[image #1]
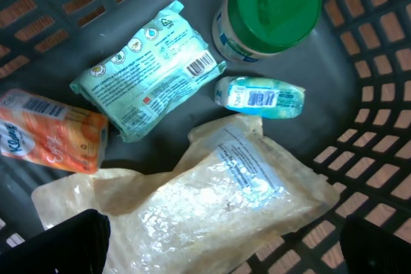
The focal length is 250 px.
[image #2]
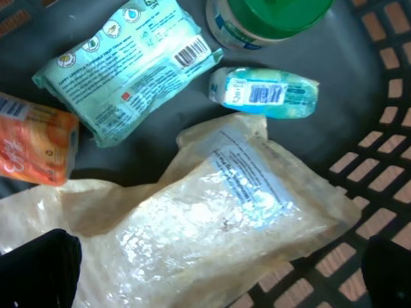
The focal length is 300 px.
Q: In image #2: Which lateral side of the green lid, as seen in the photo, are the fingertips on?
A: left
